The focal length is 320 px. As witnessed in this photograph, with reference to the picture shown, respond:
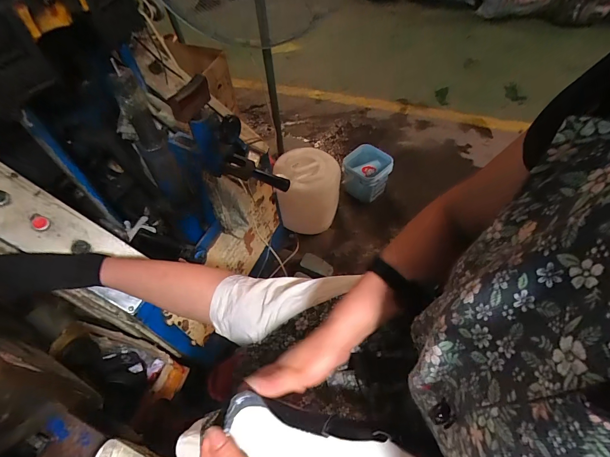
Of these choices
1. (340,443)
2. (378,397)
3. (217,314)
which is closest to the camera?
(340,443)

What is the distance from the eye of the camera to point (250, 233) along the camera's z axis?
1155mm

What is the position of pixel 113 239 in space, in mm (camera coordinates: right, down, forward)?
(-450, 25, 758)

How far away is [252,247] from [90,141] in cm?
59.6

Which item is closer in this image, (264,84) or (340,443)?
(340,443)

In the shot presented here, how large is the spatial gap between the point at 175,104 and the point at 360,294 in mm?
451

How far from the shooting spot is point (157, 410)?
83.0 cm

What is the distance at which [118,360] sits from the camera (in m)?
0.967

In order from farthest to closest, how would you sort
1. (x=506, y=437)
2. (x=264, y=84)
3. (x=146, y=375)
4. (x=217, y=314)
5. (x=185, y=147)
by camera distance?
(x=264, y=84) → (x=146, y=375) → (x=185, y=147) → (x=217, y=314) → (x=506, y=437)

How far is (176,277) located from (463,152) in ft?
6.143

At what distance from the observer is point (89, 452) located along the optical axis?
547 mm

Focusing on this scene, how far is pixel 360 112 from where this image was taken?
227.4 cm

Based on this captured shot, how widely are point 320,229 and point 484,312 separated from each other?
1.431 meters

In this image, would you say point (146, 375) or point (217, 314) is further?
point (146, 375)

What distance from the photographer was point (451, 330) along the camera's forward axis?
25.6 centimetres

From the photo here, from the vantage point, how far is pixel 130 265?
626 millimetres

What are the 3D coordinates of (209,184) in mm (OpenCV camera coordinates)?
(-258, -119, 868)

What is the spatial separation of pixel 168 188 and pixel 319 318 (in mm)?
575

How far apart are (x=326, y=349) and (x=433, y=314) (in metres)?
0.133

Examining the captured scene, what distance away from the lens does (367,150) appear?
172.1 centimetres

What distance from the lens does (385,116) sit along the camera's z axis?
2.194 metres

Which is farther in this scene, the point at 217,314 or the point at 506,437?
the point at 217,314

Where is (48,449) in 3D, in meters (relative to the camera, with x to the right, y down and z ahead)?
(-0.443, 0.382, 0.557)
